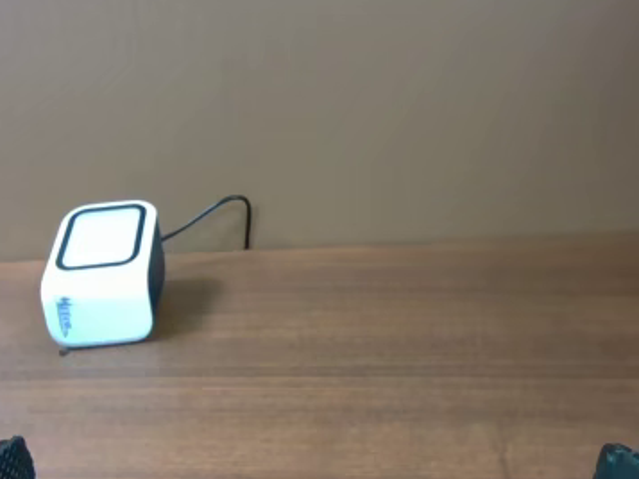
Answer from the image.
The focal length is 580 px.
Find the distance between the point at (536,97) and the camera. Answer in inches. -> The camera is 21.9 inches from the point at (536,97).
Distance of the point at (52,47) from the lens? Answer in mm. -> The depth is 571 millimetres.
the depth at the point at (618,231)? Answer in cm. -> 60.6 centimetres, roughly.
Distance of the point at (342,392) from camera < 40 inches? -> Yes
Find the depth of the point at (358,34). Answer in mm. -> Looks like 545 millimetres.
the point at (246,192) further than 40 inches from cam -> No
